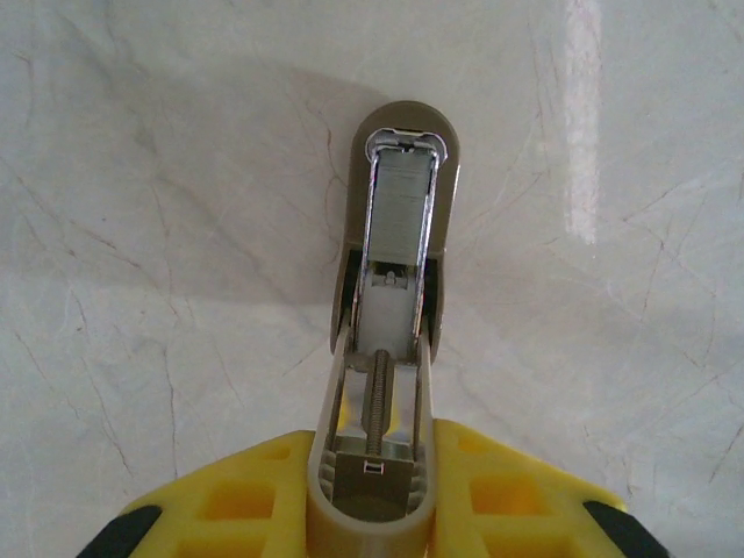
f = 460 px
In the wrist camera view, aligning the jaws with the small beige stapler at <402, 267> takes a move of 0.8 centimetres right and 2.7 centimetres up.
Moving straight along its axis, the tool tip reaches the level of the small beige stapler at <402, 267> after 3.2 centimetres.
